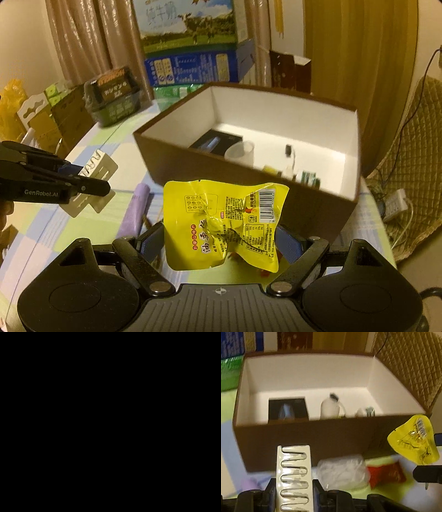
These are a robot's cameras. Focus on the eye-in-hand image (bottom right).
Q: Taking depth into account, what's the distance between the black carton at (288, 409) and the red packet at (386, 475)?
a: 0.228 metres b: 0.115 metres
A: a: 0.228 metres
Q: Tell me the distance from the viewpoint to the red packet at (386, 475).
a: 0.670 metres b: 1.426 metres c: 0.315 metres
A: c: 0.315 metres
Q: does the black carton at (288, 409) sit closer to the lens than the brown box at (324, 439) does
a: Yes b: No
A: b: No
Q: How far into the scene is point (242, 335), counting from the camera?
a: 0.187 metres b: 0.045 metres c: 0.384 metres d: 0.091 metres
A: c: 0.384 metres
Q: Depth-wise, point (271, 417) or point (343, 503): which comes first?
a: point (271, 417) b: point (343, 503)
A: b: point (343, 503)
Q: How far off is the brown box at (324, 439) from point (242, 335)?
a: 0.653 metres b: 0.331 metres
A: b: 0.331 metres
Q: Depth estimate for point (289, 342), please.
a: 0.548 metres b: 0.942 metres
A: a: 0.548 metres
